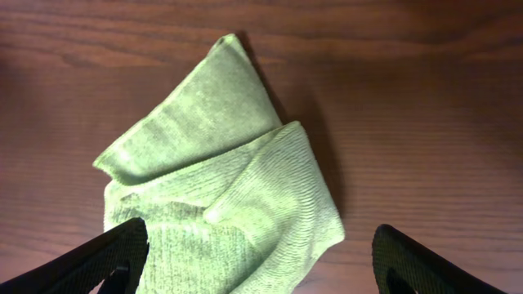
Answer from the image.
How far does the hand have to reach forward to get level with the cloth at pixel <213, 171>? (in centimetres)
9.5 centimetres.
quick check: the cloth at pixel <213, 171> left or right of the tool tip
Left.
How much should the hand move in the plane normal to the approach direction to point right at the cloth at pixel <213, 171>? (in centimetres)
Left 3.3 centimetres, down 2.5 centimetres.
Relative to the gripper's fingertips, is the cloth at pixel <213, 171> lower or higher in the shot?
Higher.
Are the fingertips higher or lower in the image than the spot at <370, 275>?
Higher.
